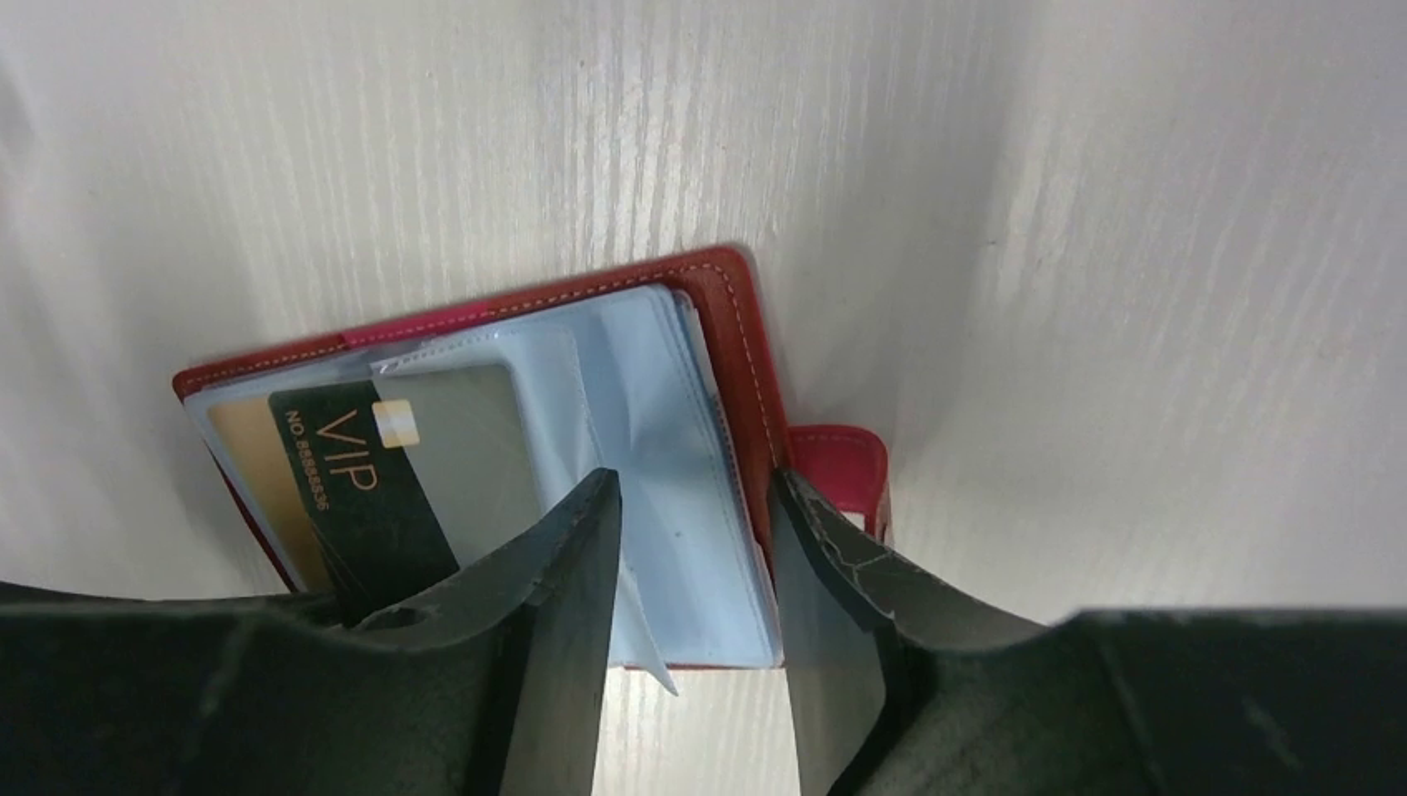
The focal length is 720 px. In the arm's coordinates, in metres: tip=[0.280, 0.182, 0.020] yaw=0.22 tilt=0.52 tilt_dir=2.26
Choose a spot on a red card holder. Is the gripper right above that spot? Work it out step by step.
Red card holder: pixel (837, 455)
Going straight down, the gripper lands at: (698, 468)
Gap right in the image ≈ 0.029 m
Gap up in the image ≈ 0.004 m
Image right, in the arm's axes = (cos(yaw), sin(yaw)) = (cos(0.22), sin(0.22)) = (0.976, 0.218)
Image up, in the arm's axes = (-sin(yaw), cos(yaw)) = (-0.218, 0.976)
Move = gap right * image right + gap up * image up = 0.029 * (0.976, 0.218) + 0.004 * (-0.218, 0.976) = (0.027, 0.010) m
Target = tip + move = (0.280, 0.182) + (0.027, 0.010) = (0.307, 0.192) m
Distance to move = sqrt(0.027^2 + 0.010^2) = 0.029 m
Lined up (within 0.02 m)? 0.029 >= 0.02, so no
